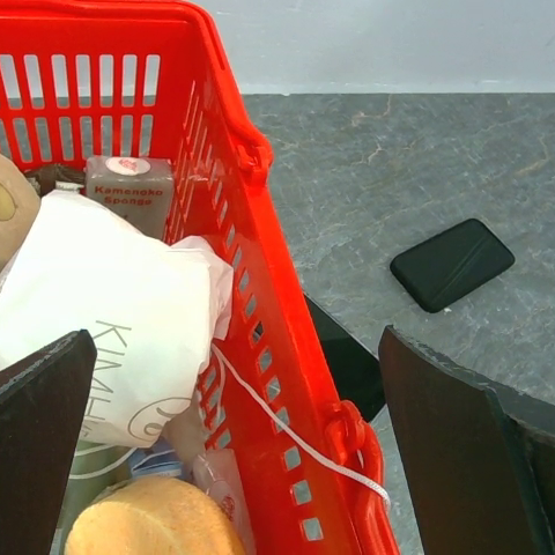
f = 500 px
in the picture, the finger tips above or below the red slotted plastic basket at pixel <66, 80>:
Below
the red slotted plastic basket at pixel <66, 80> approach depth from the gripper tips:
25.3 centimeters
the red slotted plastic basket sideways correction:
Left 12.2 centimeters
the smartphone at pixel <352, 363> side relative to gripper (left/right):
Right
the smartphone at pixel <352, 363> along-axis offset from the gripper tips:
16.2 centimeters
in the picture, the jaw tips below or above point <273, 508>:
Above
